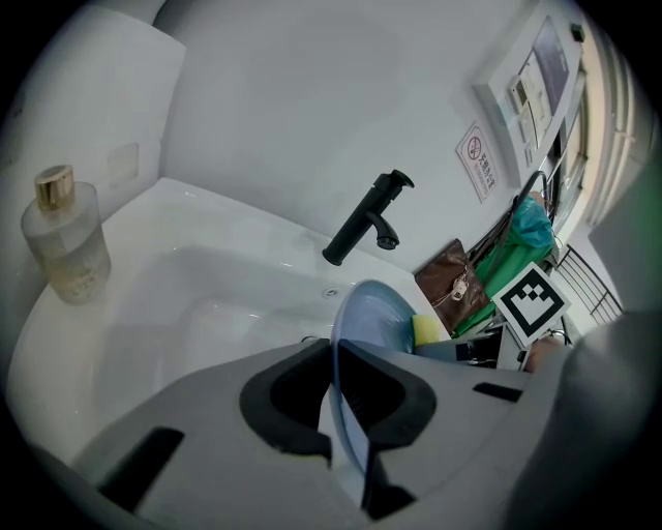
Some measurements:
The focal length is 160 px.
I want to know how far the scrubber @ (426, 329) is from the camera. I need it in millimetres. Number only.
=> 186
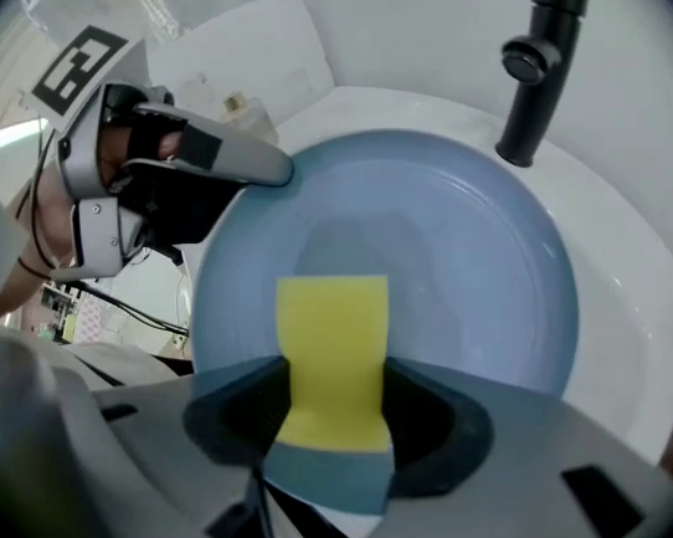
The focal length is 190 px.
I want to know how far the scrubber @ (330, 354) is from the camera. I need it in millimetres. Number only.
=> 91
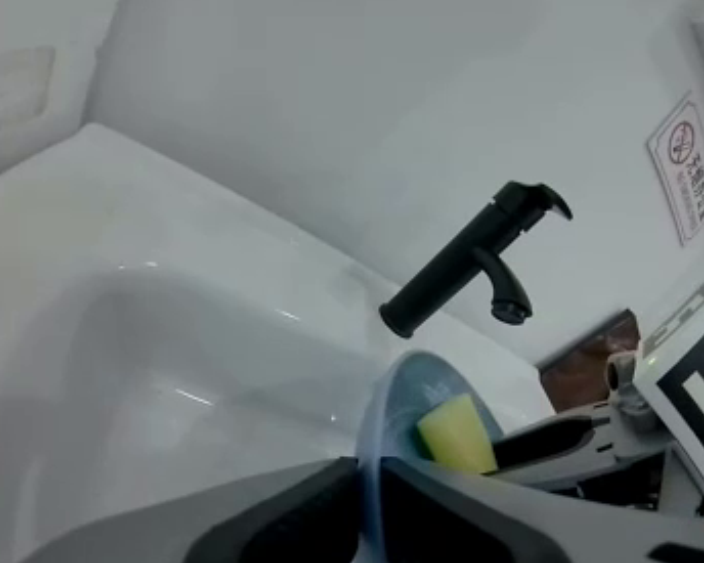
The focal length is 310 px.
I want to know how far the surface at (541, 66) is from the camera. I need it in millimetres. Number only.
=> 259
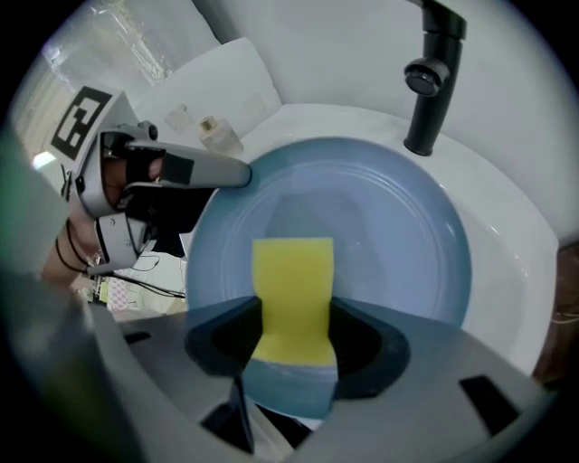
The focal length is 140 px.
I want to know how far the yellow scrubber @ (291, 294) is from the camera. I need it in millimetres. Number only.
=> 91
